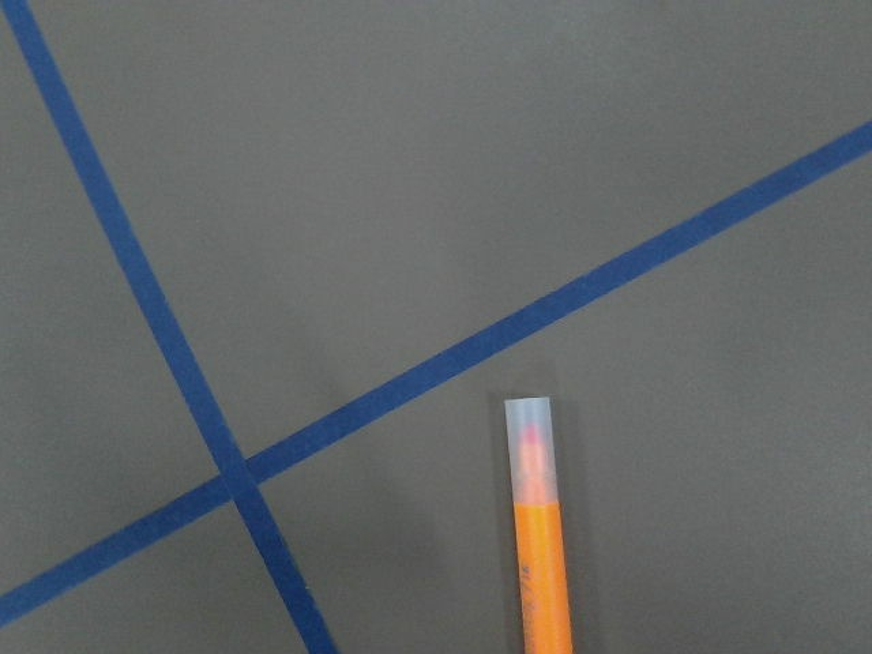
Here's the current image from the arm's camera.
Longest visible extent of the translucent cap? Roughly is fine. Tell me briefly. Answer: About 4 cm.
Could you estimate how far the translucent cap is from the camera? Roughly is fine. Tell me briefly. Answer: 22 cm or so.
